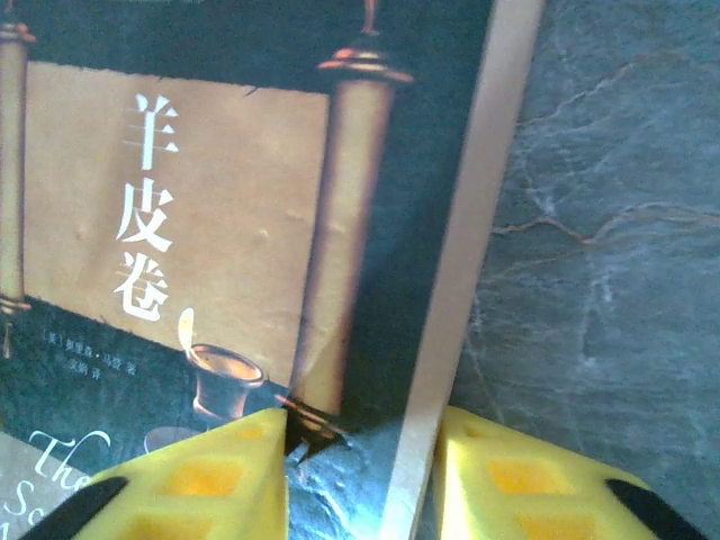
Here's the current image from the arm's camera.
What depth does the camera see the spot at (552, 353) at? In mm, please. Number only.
86
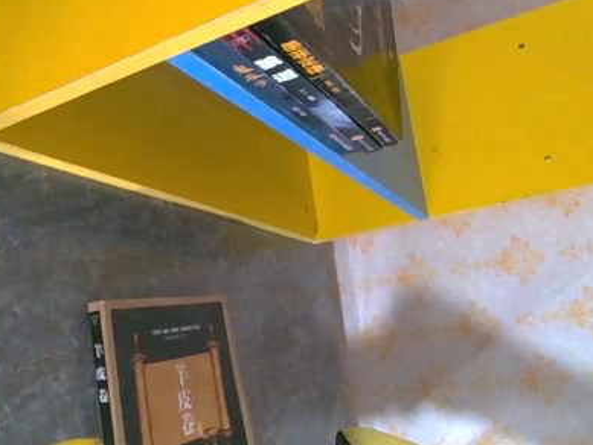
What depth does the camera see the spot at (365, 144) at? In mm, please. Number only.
415
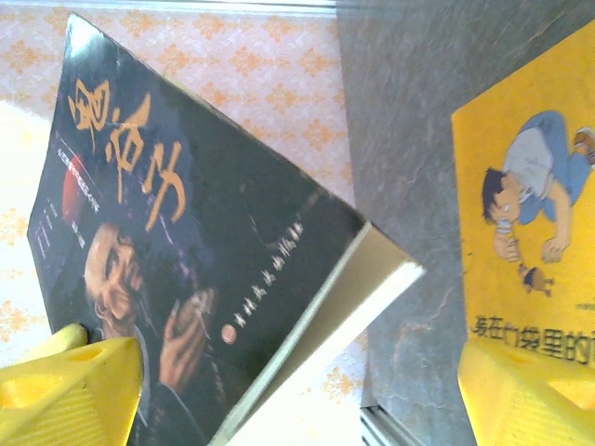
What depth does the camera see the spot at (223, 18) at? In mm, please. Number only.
658
